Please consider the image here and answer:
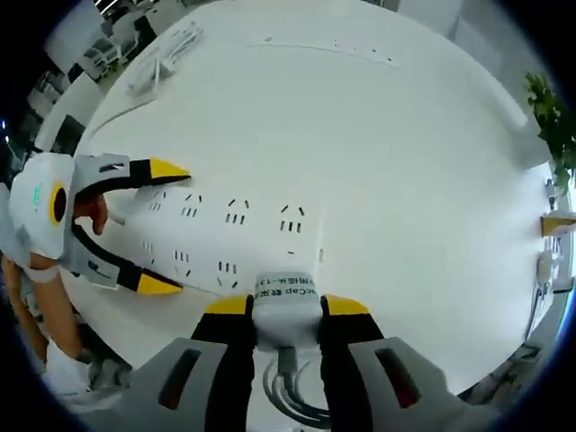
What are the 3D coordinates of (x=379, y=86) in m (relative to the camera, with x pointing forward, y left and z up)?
(0.205, -0.132, 0.184)

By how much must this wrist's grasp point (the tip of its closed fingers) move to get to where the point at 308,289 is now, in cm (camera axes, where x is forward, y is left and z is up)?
(-3.1, 0.0, 1.5)

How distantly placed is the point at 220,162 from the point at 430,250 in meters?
0.248

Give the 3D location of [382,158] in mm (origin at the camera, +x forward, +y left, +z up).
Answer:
(183, -102, 61)

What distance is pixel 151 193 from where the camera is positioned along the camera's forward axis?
16.0 centimetres

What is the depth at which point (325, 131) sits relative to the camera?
0.191 metres

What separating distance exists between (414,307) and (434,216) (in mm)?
103

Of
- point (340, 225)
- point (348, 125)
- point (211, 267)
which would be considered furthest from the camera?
point (348, 125)

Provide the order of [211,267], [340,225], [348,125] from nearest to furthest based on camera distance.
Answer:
[211,267] < [340,225] < [348,125]

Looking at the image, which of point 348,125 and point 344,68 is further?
point 344,68

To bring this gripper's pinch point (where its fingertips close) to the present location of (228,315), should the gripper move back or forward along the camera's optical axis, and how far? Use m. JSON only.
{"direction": "back", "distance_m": 0.051}

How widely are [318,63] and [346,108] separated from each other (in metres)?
0.104

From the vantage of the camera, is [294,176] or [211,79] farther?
[211,79]

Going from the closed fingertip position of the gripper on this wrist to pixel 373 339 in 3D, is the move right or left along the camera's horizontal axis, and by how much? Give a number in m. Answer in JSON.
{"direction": "right", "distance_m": 0.022}

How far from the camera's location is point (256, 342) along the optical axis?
0.082 metres

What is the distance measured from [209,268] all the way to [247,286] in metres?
0.037

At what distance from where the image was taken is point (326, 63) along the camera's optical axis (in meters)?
0.216

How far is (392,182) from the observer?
7.00 inches

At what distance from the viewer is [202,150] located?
193mm

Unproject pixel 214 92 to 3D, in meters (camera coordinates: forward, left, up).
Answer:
(0.212, 0.102, 0.171)

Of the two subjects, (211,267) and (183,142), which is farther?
(183,142)

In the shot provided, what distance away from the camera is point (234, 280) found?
0.489ft

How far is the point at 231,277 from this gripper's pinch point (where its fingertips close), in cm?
6.2

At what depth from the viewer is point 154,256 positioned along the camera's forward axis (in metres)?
0.150

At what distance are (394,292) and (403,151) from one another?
15.6 centimetres

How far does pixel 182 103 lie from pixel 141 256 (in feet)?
0.709

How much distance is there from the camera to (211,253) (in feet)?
0.494
